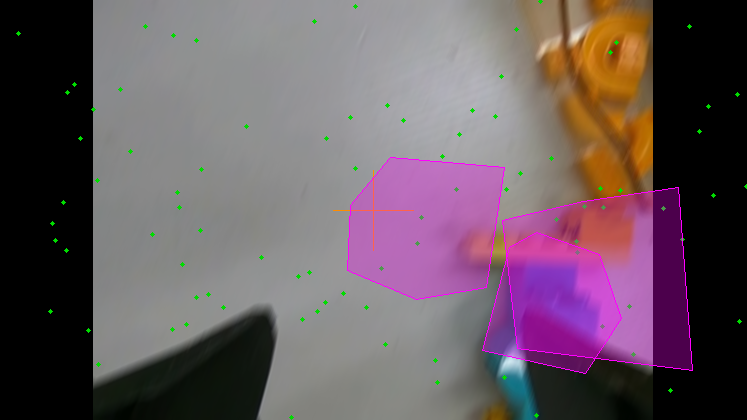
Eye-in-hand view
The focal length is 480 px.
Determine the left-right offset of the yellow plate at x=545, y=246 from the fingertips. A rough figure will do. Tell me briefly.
3 in right or so.
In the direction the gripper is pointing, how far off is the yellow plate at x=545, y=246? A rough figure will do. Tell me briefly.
Something like 4 in.
